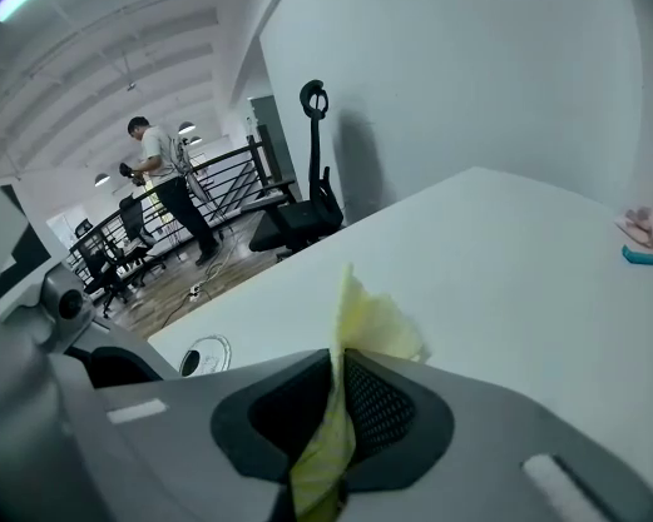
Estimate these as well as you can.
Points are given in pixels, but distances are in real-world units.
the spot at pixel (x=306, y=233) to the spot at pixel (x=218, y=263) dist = 136 cm
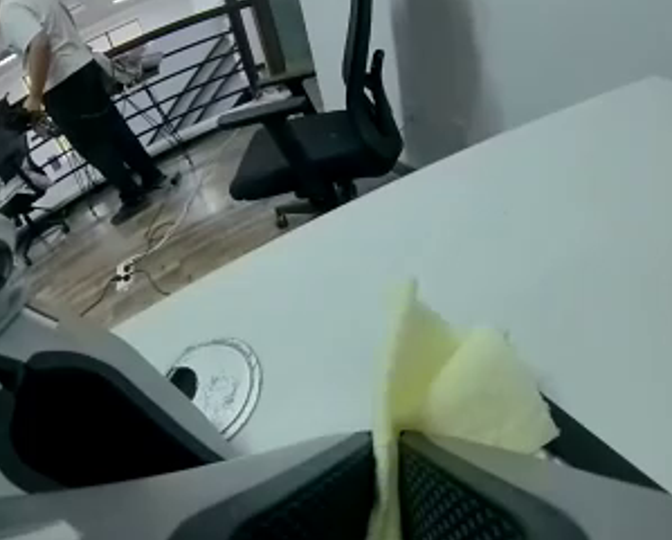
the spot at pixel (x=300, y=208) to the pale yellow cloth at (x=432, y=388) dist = 142 cm
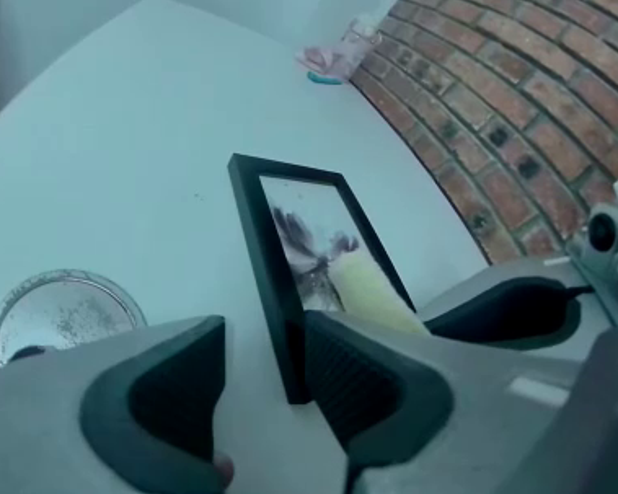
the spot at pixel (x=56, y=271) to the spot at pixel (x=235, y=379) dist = 9 cm
